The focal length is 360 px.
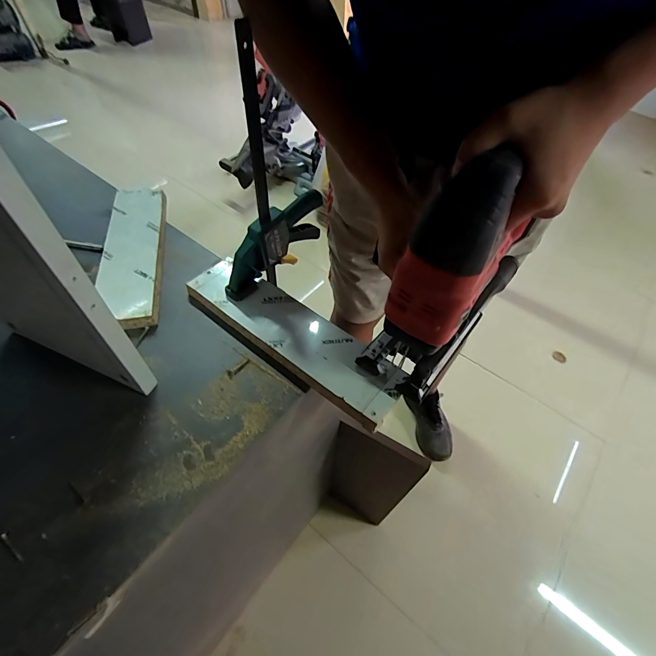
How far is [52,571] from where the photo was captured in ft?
0.97

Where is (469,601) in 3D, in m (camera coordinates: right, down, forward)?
(0.397, 0.767, 1.016)

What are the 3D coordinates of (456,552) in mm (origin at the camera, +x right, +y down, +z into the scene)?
(390, 681, 1100)

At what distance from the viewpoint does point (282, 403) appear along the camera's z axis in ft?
1.27

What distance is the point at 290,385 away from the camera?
402mm

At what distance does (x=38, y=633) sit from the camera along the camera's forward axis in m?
0.27

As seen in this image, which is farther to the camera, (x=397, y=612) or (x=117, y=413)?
(x=397, y=612)

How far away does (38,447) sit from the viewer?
355mm

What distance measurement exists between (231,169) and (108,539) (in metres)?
1.71

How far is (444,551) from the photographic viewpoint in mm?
1103

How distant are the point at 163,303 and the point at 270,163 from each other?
174.8 cm

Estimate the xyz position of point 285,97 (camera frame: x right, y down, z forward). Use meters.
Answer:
(-0.217, -1.168, 1.831)

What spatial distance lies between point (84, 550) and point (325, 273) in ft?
3.42

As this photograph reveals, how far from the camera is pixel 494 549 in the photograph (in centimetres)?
110.6

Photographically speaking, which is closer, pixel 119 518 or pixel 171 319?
pixel 119 518

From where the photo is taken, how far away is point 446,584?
1.05 m

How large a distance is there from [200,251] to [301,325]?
8.34 inches

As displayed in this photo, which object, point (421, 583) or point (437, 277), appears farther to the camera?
point (421, 583)

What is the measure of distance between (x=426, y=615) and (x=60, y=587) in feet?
3.40

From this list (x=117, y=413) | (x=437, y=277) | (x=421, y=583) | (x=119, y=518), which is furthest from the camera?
(x=421, y=583)

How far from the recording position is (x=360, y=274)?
2.138 feet

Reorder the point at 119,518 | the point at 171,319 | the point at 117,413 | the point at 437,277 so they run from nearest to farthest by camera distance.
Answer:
the point at 437,277 → the point at 119,518 → the point at 117,413 → the point at 171,319

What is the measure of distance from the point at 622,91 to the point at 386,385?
308 millimetres
